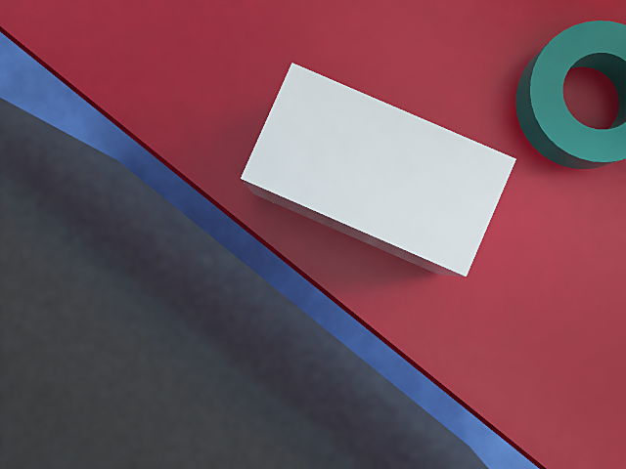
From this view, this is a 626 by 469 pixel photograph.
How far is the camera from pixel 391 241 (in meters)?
0.231

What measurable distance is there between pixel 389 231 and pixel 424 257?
1.6 cm

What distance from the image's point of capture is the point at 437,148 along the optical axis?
233mm

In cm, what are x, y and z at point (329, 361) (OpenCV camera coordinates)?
(1.6, 12.5, 63.7)

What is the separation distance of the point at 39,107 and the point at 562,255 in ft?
2.995

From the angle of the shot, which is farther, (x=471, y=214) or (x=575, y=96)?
(x=575, y=96)

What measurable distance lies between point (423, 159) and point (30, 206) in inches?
7.59

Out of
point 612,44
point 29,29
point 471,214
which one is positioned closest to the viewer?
point 471,214

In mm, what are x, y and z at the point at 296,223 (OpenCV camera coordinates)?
(-7, -5, 281)

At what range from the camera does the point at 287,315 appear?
0.744 m

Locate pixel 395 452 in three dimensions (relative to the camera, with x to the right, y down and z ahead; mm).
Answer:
(56, 148, 437)

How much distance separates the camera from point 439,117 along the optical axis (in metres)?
0.283

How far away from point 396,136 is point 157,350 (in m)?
0.122

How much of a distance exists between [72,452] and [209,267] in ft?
1.578

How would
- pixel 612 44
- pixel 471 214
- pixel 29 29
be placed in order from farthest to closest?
pixel 29 29
pixel 612 44
pixel 471 214

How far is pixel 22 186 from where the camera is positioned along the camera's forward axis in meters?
0.339

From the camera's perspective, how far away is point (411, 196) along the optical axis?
232 millimetres

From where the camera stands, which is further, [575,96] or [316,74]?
[575,96]

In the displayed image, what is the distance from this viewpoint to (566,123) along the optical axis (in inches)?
10.39

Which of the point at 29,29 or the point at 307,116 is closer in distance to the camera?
the point at 307,116

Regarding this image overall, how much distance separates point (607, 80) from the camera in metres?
0.284

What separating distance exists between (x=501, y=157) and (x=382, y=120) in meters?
0.045

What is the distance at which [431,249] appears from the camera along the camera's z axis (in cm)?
23.1
